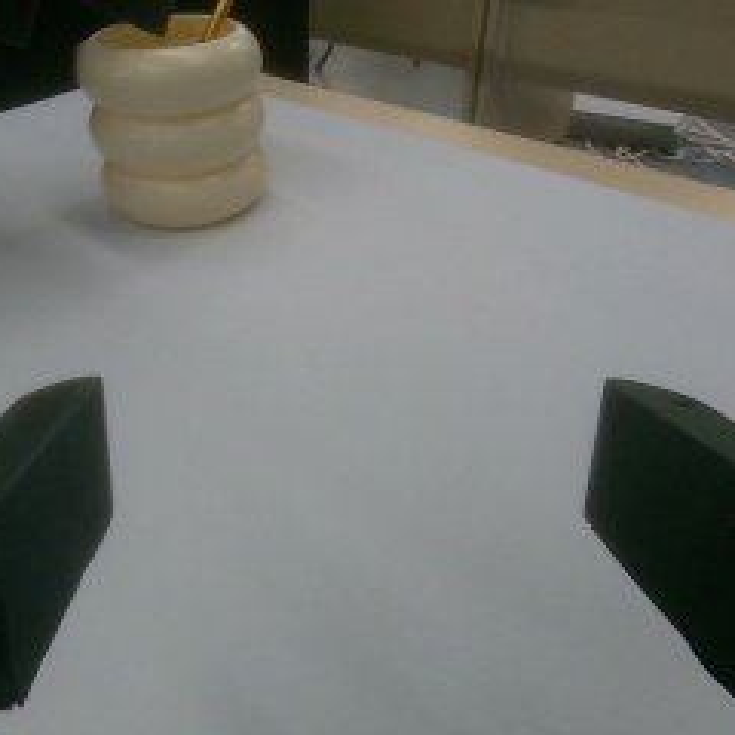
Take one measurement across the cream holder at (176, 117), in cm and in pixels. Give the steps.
Real span ≈ 9.8 cm
Opposite edges: (89, 126), (264, 116)
Span in pixels = √((264 - 89)² + (126 - 116)²) = 175 px
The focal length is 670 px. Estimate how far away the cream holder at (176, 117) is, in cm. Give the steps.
Distance = focal length × real span / span in pixels = 670 × 9.8 / 175 = 37.5 cm
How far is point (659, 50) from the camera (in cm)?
140.1
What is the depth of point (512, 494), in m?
0.231
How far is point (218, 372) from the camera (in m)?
0.288
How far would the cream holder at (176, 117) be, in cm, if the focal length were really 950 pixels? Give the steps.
Distance = focal length × real span / span in pixels = 950 × 9.8 / 175 = 53.2 cm
